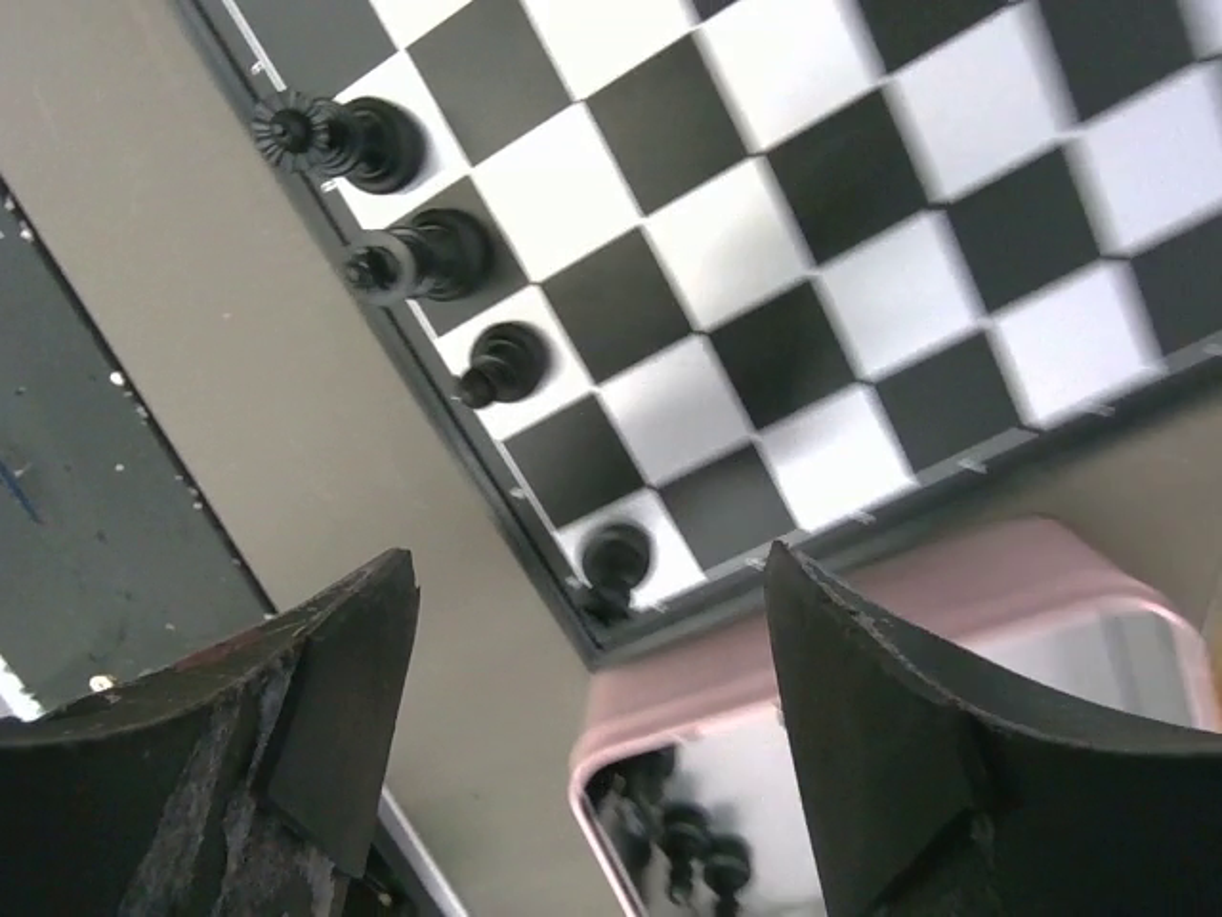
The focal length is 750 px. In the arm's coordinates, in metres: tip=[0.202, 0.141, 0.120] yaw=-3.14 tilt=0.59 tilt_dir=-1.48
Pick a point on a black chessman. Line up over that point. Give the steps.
Black chessman: pixel (367, 142)
Where the gripper would land: (612, 451)
Gap right in the picture ≈ -0.064 m
Gap up in the picture ≈ 0.087 m
Picture right, in the arm's axes = (cos(yaw), sin(yaw)) = (cos(-3.14), sin(-3.14)) = (-1.000, -0.002)
Picture up, in the arm's axes = (-sin(yaw), cos(yaw)) = (0.002, -1.000)
Move = gap right * picture right + gap up * picture up = -0.064 * (-1.000, -0.002) + 0.087 * (0.002, -1.000) = (0.064, -0.087) m
Target = tip + move = (0.202, 0.141) + (0.064, -0.087) = (0.266, 0.054) m
Distance to move = sqrt(0.064^2 + (-0.087)^2) = 0.108 m
Already lined up (within 0.02 m)? 0.108 >= 0.02, so no
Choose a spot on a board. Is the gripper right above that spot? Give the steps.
Board: pixel (846, 258)
Where the gripper would land: (612, 451)
Gap right in the picture ≈ 0.065 m
Gap up in the picture ≈ 0.059 m
Picture right, in the arm's axes = (cos(yaw), sin(yaw)) = (cos(-3.14), sin(-3.14)) = (-1.000, -0.002)
Picture up, in the arm's axes = (-sin(yaw), cos(yaw)) = (0.002, -1.000)
Move = gap right * picture right + gap up * picture up = 0.065 * (-1.000, -0.002) + 0.059 * (0.002, -1.000) = (-0.065, -0.059) m
Target = tip + move = (0.202, 0.141) + (-0.065, -0.059) = (0.137, 0.082) m
Distance to move = sqrt((-0.065)^2 + (-0.059)^2) = 0.088 m
Lined up (within 0.02 m)? 0.088 >= 0.02, so no
